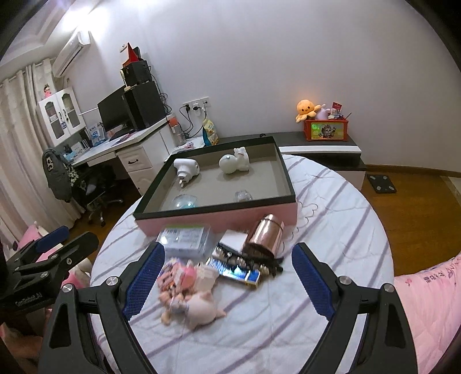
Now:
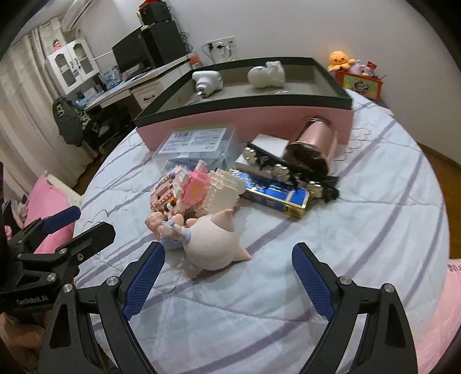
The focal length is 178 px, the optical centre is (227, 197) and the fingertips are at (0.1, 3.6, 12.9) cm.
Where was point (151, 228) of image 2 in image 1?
[162, 302]
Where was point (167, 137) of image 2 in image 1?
[161, 232]
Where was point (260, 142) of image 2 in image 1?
[227, 238]
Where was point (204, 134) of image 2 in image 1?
[188, 233]
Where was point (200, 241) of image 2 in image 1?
[195, 307]
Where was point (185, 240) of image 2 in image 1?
[186, 309]
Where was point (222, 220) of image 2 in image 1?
[206, 296]
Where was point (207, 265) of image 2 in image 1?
[200, 320]
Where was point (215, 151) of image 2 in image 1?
[197, 248]
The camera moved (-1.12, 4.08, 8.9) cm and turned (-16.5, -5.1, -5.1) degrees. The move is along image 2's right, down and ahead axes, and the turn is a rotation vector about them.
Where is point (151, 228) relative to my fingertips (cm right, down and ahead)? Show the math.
In image 1: (162, 302)
Lens distortion: too large to triangulate
Estimated depth ≈ 13.2 cm
Right of the camera ≈ -6.1 cm
Down from the camera ≈ 2.5 cm
Offset = (right, down, depth) - fingertips = (-6.1, 2.5, 13.2) - (0.1, 3.6, 12.9) = (-6.2, -1.1, 0.3) cm
Would closing now pinch that exact spot? no
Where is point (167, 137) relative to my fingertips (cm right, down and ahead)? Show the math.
In image 1: (161, 232)
Lens distortion: too large to triangulate
Estimated depth ≈ 20.1 cm
Right of the camera ≈ -7.3 cm
Down from the camera ≈ -7.3 cm
Offset = (right, down, depth) - fingertips = (-7.3, -7.3, 20.1) - (0.1, 3.6, 12.9) = (-7.4, -10.9, 7.2) cm
Would closing now pinch that exact spot? no
